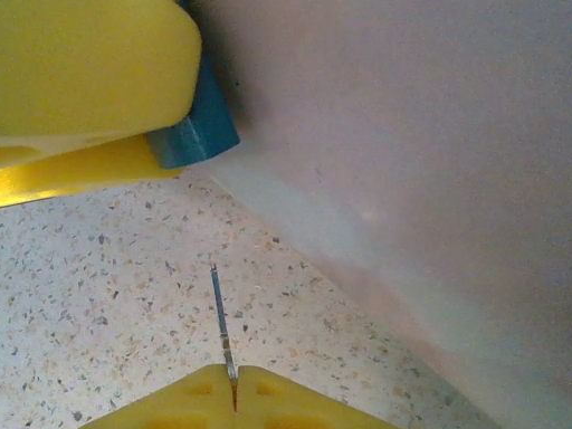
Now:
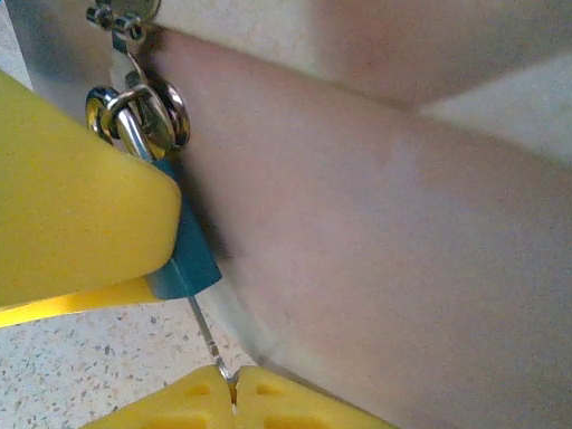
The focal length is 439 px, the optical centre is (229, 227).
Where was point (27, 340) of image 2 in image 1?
[13, 239]
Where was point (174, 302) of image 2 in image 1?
[170, 185]
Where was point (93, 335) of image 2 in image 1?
[85, 227]
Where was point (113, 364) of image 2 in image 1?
[109, 252]
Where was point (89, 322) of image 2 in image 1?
[80, 214]
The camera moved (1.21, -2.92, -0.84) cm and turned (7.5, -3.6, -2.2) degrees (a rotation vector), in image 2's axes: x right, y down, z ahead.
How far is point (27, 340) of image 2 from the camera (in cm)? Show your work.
Same point in image 1: (13, 239)
Lens distortion: small
With the camera's turn undone = (13, 239) rotated by (-7.5, 3.6, 2.2) degrees = (43, 288)
Parallax in y = 288 - 340 = -52 px
Pixels from centre = 288 - 227 = 61 px
Depth = (focal length * move down - pixels from centre * move ahead) / parallax = (439 * (-2.92) - 61 * (-0.84)) / (-52) = (-1281.88 - (-51.24)) / (-52) = -1230.64 / (-52) = 23.7 cm
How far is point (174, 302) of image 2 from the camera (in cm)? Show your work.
Same point in image 1: (170, 185)
Lens distortion: small
With the camera's turn undone = (170, 185) rotated by (-7.5, 3.6, 2.2) degrees = (199, 241)
Parallax in y = 241 - 302 = -61 px
Pixels from centre = 241 - 227 = 14 px
Depth = (focal length * move down - pixels from centre * move ahead) / parallax = (439 * (-2.92) - 14 * (-0.84)) / (-61) = (-1281.88 - (-11.76)) / (-61) = -1270.12 / (-61) = 20.8 cm
